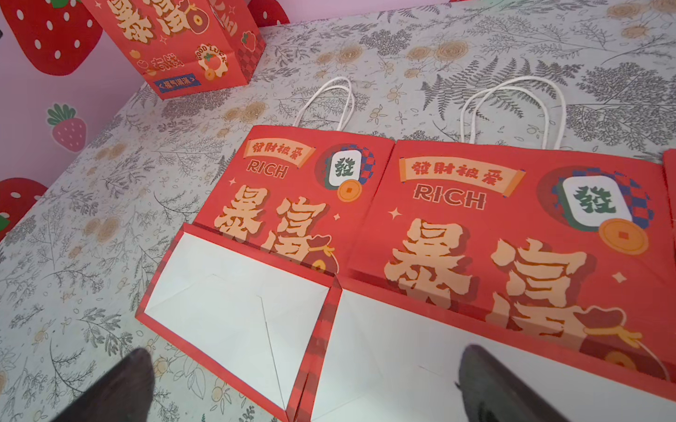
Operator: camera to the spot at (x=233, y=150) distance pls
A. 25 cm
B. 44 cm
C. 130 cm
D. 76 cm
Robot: B. 44 cm
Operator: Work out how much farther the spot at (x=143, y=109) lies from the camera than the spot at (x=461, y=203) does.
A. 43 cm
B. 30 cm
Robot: B. 30 cm
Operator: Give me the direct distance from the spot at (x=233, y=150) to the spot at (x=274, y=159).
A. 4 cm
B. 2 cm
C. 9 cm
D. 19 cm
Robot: C. 9 cm
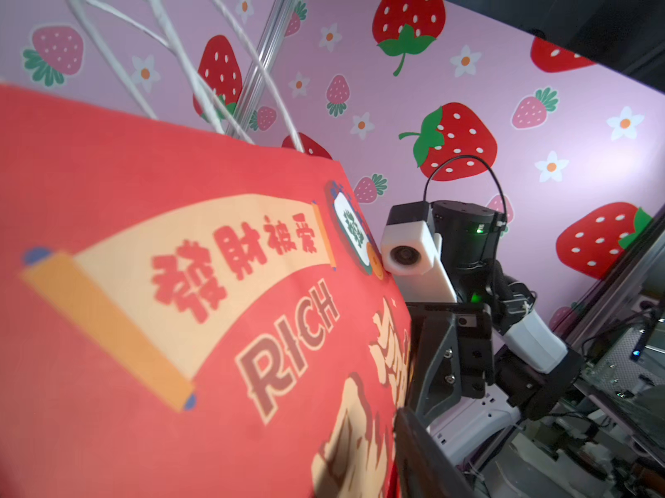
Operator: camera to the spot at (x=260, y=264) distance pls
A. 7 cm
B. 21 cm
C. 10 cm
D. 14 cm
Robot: A. 7 cm
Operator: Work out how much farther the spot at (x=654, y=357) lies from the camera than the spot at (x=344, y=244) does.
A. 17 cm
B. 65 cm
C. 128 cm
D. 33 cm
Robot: D. 33 cm
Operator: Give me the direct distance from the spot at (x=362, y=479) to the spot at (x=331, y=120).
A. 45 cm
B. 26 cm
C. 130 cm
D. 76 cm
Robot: D. 76 cm
